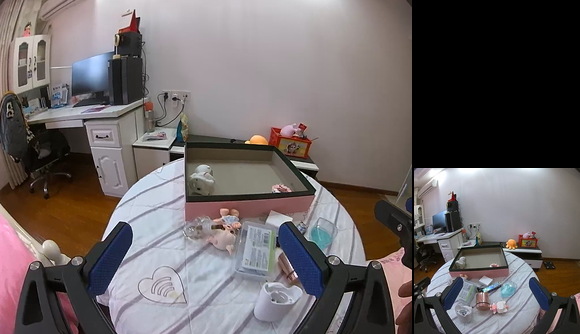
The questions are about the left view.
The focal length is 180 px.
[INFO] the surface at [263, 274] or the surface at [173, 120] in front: the surface at [263, 274]
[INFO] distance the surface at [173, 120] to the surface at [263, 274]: 1.48m
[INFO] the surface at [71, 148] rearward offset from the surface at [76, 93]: 0.50m
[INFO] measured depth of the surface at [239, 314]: 0.17m
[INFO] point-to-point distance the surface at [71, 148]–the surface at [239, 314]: 2.43m
